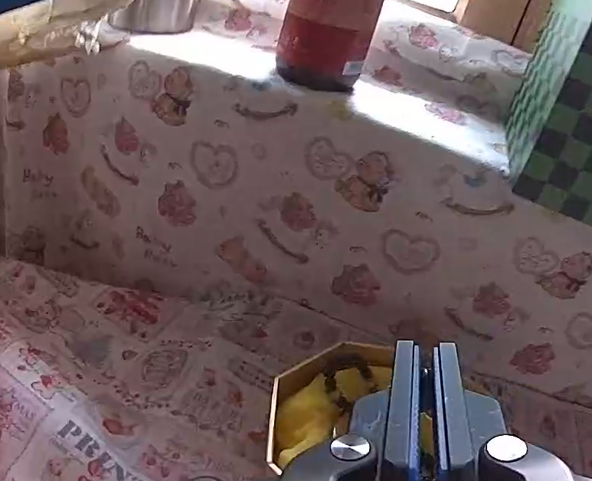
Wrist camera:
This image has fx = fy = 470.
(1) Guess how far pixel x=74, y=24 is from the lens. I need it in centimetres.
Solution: 20.0 cm
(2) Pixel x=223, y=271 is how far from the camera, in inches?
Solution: 13.2 in
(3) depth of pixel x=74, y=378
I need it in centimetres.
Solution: 24.1 cm
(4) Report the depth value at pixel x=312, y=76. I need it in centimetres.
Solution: 26.7 cm
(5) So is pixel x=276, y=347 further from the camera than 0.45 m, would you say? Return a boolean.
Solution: False
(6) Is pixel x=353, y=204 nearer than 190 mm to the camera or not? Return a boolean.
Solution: False
